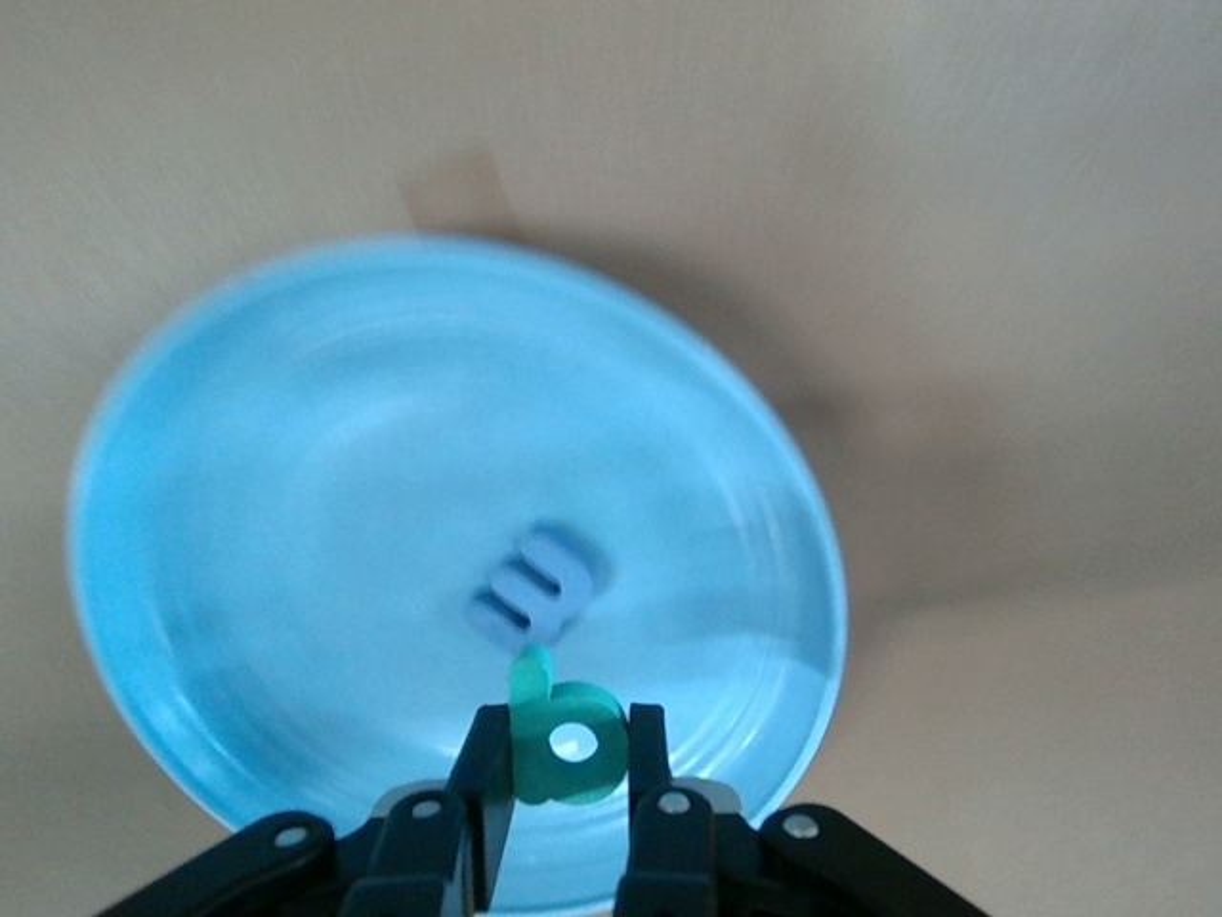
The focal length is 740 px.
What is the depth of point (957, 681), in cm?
21.1
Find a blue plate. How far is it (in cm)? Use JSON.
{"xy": [289, 478], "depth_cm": 19.5}
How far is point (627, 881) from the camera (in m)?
0.091
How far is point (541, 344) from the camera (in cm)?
17.4
